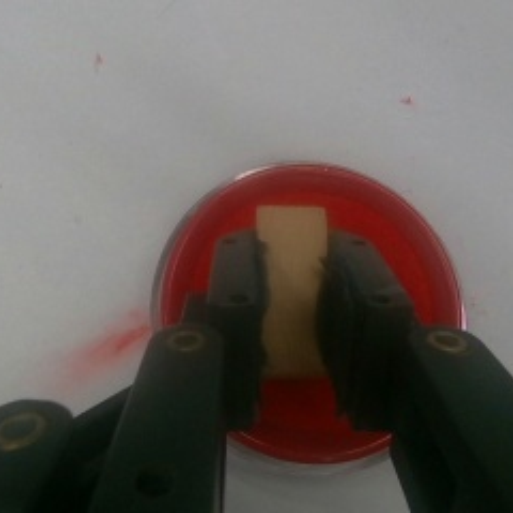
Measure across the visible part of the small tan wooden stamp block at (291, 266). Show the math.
Real span ≈ 3.9 cm
Opposite edges: (291, 206), (291, 377)
Span in the image = 377 - 206 = 171 px
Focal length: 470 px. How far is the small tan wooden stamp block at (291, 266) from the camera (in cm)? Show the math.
Depth = focal length · real span / span in the image = 470 · 3.9 / 171 = 10.7 cm
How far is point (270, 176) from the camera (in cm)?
12.1
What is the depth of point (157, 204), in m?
0.136
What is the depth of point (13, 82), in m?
0.144
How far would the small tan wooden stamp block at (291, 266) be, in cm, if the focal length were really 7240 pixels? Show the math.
Depth = focal length · real span / span in the image = 7240 · 3.9 / 171 = 165.1 cm
